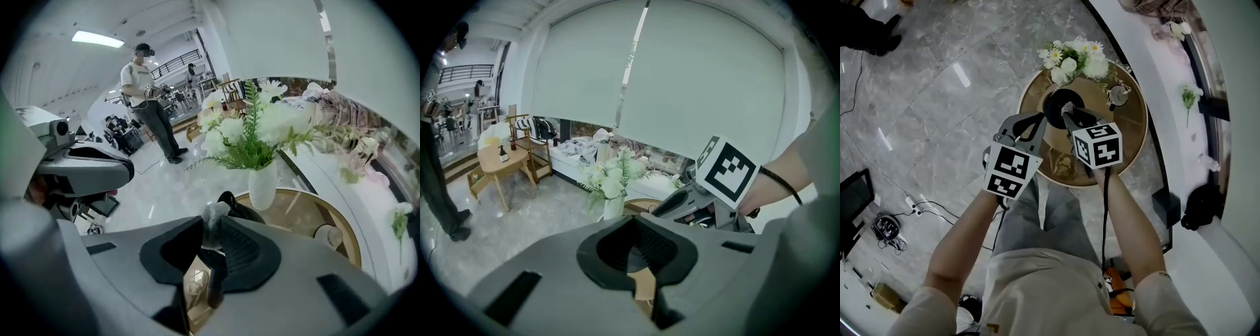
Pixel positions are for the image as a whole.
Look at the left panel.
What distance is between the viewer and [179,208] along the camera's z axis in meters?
1.023

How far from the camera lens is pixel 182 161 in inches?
65.44

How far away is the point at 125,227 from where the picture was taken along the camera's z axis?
1.087 metres

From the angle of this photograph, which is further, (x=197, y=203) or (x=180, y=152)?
(x=180, y=152)

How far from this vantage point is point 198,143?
1909 millimetres

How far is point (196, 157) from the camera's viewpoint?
62.02 inches

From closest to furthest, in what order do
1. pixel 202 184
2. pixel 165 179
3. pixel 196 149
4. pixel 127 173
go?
pixel 127 173
pixel 202 184
pixel 165 179
pixel 196 149

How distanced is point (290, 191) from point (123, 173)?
46.1cm

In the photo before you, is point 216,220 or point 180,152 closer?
point 216,220

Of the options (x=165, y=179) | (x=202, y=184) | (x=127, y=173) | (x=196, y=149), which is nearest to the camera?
(x=127, y=173)

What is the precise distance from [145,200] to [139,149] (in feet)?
9.912

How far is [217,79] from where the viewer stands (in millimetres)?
2678

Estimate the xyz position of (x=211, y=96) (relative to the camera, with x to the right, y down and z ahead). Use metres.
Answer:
(0.022, -2.023, 2.517)

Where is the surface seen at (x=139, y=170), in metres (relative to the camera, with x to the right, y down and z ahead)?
(-1.668, 0.067, 2.110)

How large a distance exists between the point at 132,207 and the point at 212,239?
1802 mm

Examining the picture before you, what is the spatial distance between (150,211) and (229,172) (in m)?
1.103

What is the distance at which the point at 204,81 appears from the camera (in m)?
2.493

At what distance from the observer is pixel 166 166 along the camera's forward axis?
1.741 m

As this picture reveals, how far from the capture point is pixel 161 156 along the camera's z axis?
84.90 inches

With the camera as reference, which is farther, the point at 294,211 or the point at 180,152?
the point at 180,152

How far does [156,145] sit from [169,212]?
94.63 inches

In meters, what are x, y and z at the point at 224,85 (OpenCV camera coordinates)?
(0.255, -1.409, 1.441)

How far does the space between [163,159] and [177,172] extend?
712 mm
